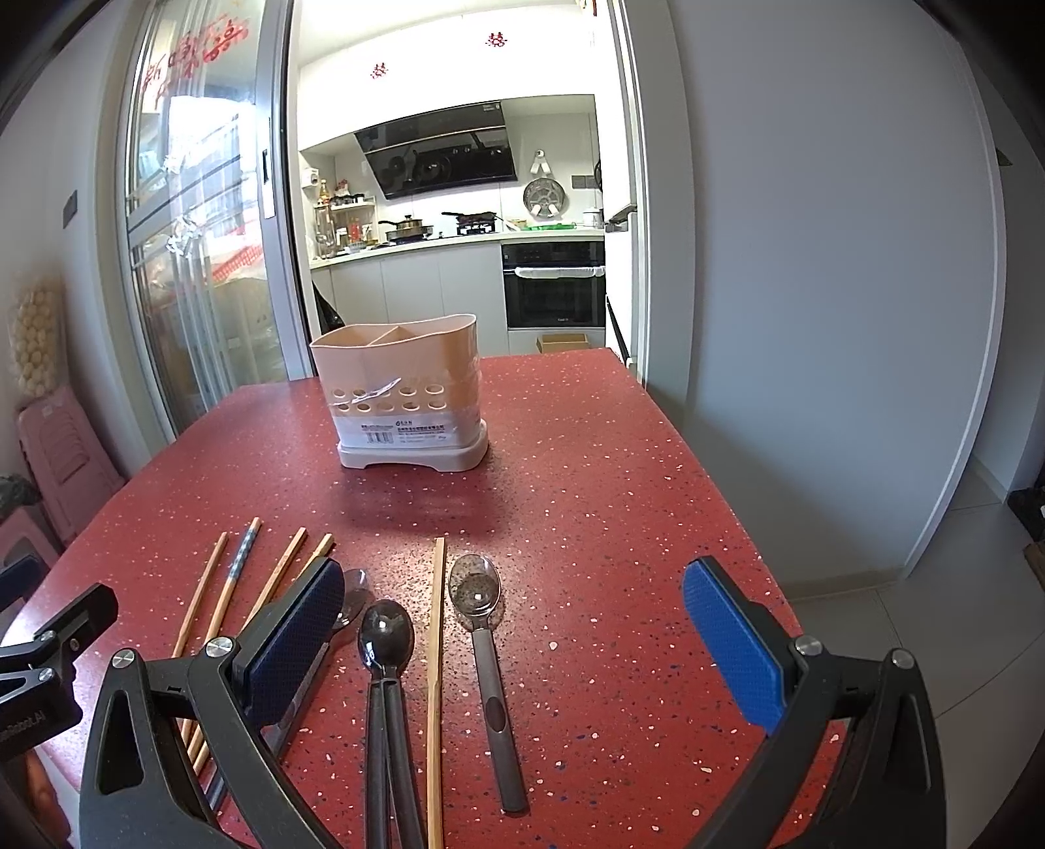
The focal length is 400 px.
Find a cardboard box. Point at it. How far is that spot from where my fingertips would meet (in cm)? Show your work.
Where the fingertips would meet: pixel (515, 557), depth: about 12.9 cm
Cardboard box: pixel (553, 340), depth: about 192.4 cm
Ahead = object depth - fingertip depth = 192.4 - 12.9 = 179.5 cm
Right of the fingertips: about 20.1 cm
Down from the fingertips: about -55.5 cm
Straight-line distance = sqrt(ahead^2 + right^2 + down^2) = sqrt(179.5^2 + 20.1^2 + (-55.5)^2) = 189.0 cm
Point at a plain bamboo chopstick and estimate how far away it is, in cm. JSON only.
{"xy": [433, 770], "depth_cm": 13.9}
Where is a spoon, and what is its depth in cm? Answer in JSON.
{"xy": [473, 576], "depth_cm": 25.6}
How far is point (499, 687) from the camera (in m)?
0.18
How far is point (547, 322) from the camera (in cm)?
199.7
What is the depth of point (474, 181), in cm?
208.0
